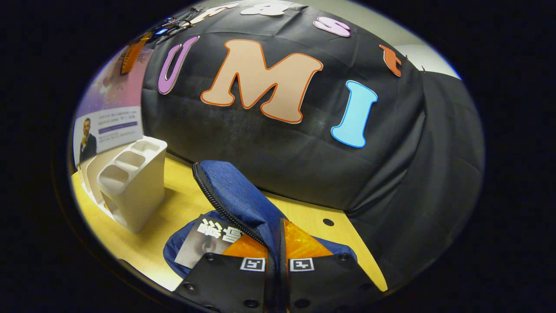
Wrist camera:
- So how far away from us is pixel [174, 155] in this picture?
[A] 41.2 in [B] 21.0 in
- [B]
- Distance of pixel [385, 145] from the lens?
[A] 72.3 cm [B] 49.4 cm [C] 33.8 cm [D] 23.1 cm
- [B]
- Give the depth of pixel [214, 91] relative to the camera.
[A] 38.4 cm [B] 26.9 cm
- [A]
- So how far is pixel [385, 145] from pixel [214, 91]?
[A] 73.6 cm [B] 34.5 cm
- [A]
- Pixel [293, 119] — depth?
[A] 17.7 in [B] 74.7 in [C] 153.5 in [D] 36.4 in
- [A]
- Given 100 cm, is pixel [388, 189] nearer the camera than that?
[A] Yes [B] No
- [A]
